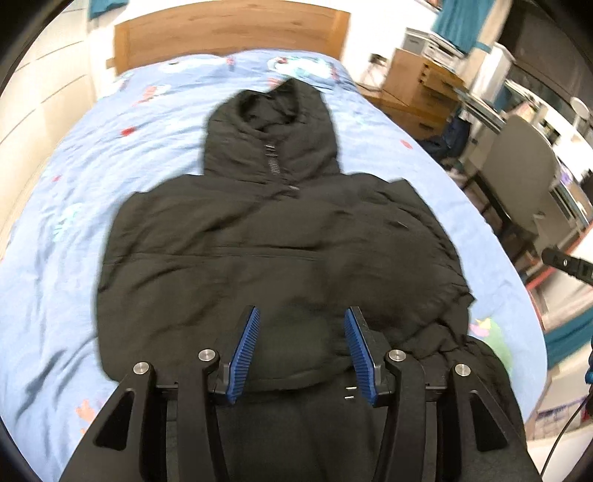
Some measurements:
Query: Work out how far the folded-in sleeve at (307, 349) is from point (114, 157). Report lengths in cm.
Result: roughly 60.0 centimetres
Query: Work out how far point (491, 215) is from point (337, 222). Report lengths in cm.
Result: roughly 204.3 centimetres
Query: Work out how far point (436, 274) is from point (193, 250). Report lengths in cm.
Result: roughly 26.4 centimetres
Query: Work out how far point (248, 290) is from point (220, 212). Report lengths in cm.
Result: roughly 9.0 centimetres
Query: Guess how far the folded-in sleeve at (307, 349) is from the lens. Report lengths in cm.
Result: Roughly 16.3 centimetres.
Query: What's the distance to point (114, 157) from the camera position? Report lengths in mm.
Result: Approximately 387 millimetres.
